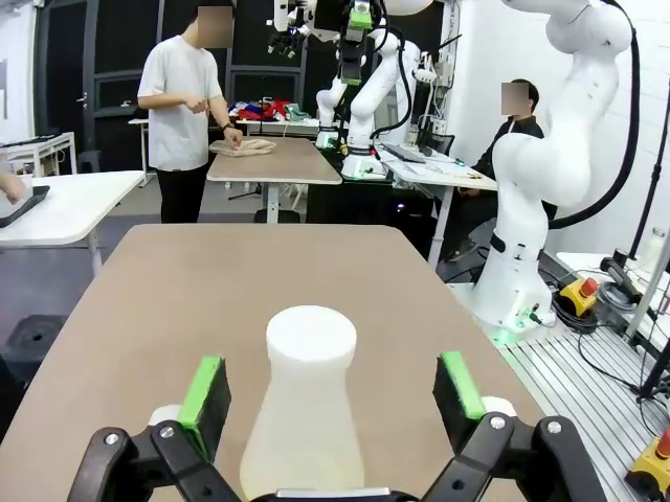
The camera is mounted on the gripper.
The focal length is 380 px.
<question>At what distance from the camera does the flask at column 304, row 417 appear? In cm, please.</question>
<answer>21</answer>
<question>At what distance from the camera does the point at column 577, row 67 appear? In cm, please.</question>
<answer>57</answer>
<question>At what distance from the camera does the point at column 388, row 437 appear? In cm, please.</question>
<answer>34</answer>
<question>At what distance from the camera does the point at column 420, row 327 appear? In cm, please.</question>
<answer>51</answer>
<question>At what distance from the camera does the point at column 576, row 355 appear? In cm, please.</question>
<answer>68</answer>
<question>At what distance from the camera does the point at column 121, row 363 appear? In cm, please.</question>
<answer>39</answer>
